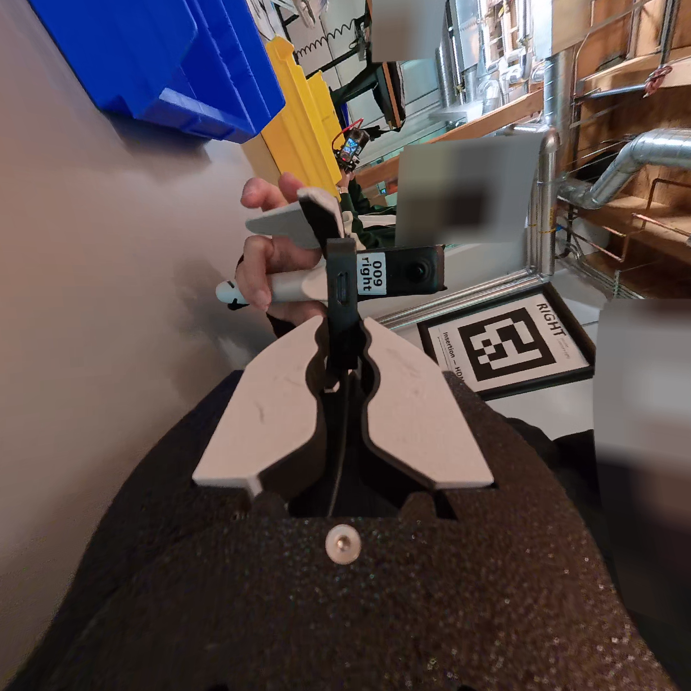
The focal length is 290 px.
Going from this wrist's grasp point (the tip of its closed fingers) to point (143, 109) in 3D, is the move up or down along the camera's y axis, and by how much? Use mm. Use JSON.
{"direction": "up", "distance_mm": 163}

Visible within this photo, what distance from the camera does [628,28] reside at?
2.686 meters

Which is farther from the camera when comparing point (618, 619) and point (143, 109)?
point (143, 109)

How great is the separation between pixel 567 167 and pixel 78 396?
4.592 meters

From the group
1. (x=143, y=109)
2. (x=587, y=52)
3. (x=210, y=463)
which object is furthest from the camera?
(x=587, y=52)

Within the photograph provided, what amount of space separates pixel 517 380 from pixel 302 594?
25.60 inches

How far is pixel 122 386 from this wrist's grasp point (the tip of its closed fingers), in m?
0.146

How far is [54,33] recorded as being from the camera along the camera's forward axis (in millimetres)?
199

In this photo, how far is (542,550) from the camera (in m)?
0.052

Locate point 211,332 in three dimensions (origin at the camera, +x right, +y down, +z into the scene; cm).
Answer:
(-12.4, -1.2, 26.7)

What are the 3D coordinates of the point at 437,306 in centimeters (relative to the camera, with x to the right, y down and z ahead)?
(130.3, -55.6, 409.3)

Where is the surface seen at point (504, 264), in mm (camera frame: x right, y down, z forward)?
(2122, -1086, 3881)

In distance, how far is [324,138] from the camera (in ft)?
2.419

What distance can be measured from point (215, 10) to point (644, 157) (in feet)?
9.770

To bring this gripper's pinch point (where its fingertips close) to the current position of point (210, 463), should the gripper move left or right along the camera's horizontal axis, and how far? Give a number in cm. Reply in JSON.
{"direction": "left", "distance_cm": 3.0}

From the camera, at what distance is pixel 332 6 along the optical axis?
4116 mm

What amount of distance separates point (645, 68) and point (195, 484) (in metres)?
3.954

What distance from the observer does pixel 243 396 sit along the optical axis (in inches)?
3.29

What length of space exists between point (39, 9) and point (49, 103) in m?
0.069

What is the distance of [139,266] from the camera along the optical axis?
21.6cm

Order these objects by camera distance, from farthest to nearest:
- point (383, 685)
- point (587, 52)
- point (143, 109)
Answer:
point (587, 52), point (143, 109), point (383, 685)

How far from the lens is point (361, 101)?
4627mm

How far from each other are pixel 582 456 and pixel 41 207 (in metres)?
0.532

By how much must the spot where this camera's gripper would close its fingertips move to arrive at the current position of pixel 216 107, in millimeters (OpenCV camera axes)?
(-161, -287, 219)

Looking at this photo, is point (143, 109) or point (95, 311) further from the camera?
point (143, 109)

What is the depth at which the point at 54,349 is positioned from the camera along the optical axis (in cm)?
15.2
